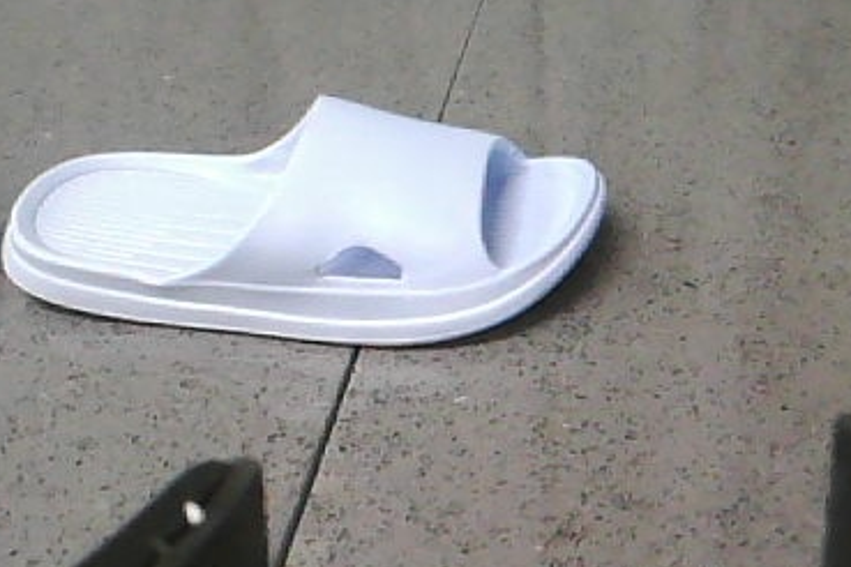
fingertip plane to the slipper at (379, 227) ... 29 cm
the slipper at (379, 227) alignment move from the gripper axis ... left by 6 cm and down by 8 cm
